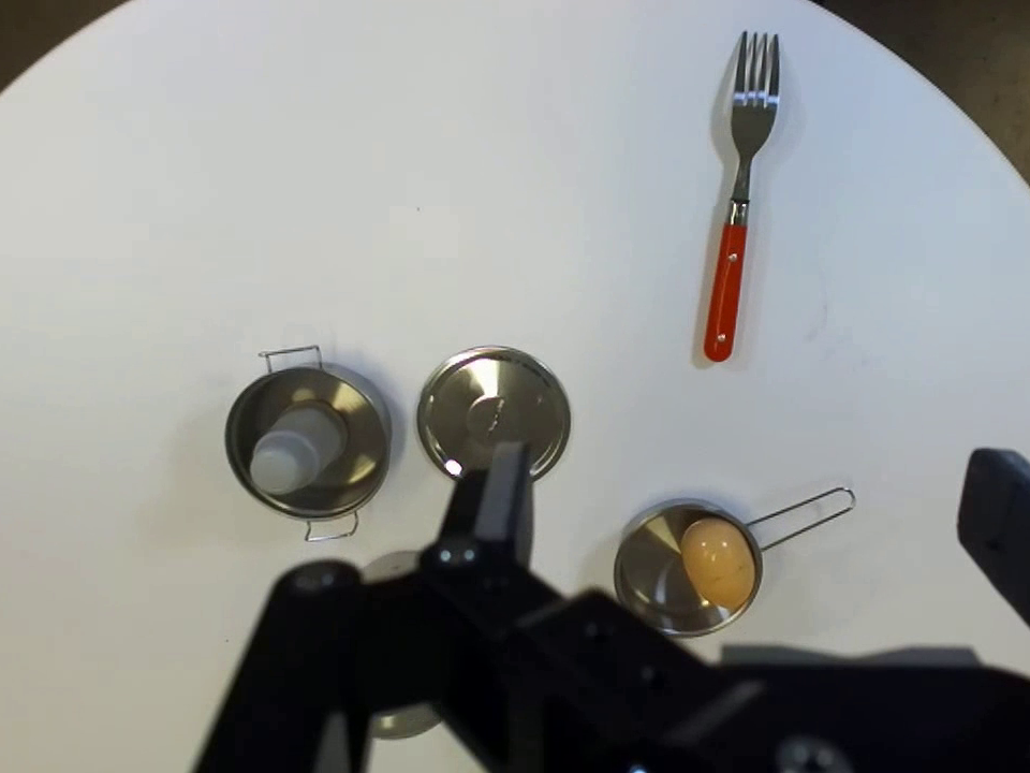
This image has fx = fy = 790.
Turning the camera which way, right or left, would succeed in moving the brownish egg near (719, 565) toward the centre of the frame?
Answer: right
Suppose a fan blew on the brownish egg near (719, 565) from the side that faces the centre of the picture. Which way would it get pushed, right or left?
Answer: right
